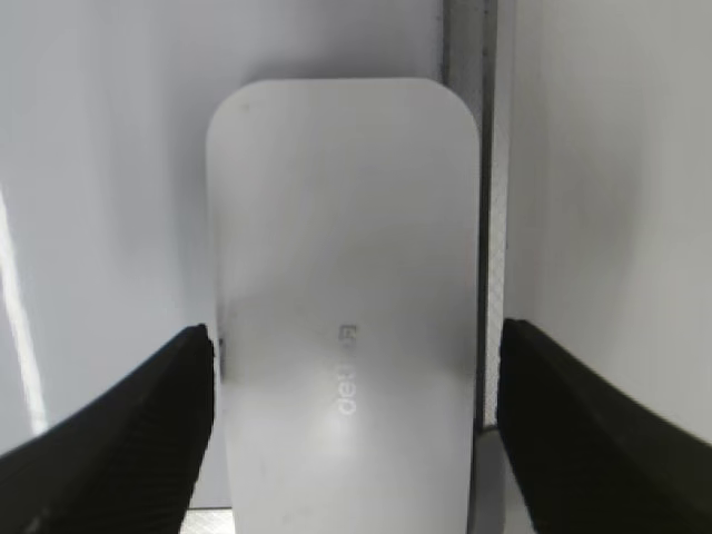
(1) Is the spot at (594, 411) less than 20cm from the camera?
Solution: Yes.
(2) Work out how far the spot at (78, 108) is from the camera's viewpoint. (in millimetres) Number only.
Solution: 150
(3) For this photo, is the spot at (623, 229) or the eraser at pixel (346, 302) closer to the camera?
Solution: eraser at pixel (346, 302)
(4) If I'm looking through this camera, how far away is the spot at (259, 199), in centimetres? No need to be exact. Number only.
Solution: 13
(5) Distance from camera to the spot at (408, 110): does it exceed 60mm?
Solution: Yes.
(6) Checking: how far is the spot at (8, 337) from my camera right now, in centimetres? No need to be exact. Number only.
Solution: 16
